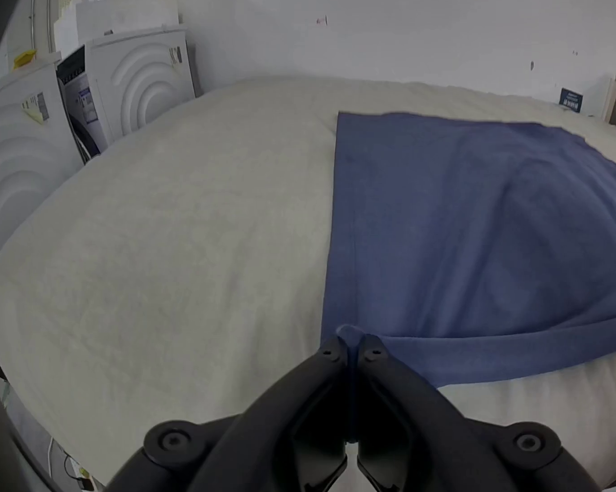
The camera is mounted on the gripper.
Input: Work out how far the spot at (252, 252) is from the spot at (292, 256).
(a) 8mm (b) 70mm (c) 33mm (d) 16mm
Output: c
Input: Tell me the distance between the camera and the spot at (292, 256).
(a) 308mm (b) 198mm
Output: b
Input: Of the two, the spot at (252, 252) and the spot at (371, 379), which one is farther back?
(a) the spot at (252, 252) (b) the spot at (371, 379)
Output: a
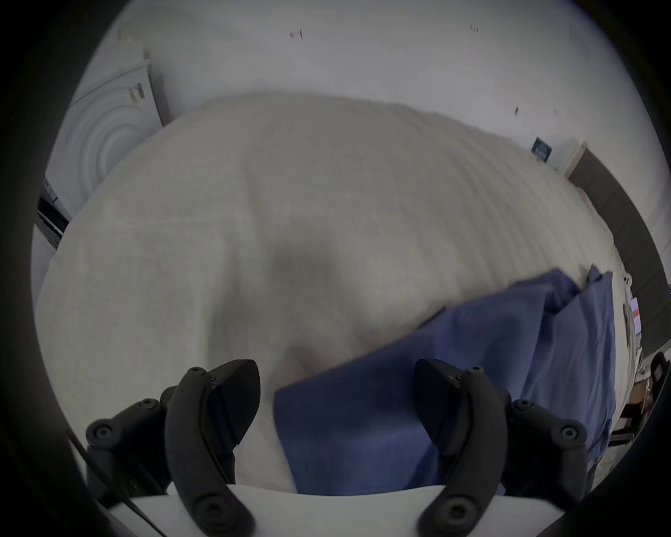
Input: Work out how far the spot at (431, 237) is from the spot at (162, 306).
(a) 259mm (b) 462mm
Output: a
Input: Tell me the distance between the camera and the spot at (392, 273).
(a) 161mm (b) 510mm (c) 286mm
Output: a
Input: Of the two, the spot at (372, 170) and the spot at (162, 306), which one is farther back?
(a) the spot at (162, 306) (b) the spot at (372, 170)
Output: b
